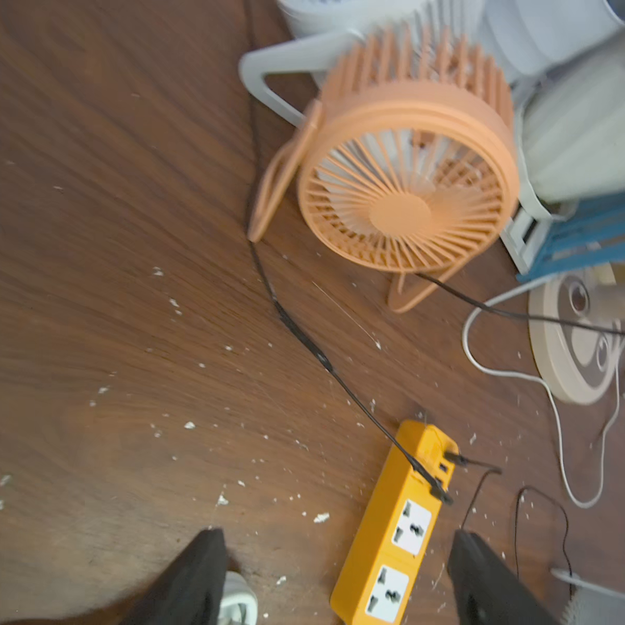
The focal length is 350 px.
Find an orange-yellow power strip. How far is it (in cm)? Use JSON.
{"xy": [395, 533], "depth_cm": 27.7}
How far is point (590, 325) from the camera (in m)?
0.437
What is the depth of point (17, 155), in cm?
18.8
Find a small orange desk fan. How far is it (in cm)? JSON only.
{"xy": [402, 189], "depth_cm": 20.6}
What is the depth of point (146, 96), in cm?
22.7
